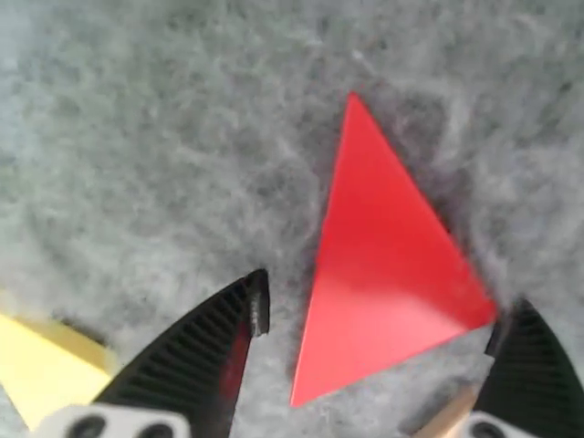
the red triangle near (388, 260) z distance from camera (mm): 107
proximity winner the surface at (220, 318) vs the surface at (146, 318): surface at (220, 318)
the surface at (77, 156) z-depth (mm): 117
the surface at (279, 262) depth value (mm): 119
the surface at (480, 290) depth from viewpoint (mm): 112
